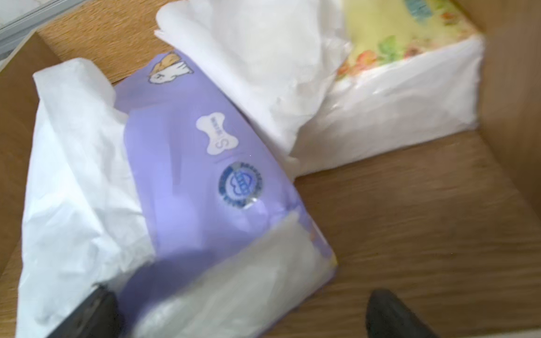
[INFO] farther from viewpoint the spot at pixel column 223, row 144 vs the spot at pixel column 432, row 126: the spot at pixel column 432, row 126
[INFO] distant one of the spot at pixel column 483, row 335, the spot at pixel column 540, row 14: the spot at pixel column 483, row 335
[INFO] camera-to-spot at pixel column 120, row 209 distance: 10 cm
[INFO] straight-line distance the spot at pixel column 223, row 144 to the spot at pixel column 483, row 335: 10 cm
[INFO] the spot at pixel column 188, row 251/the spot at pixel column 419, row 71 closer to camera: the spot at pixel column 188, row 251
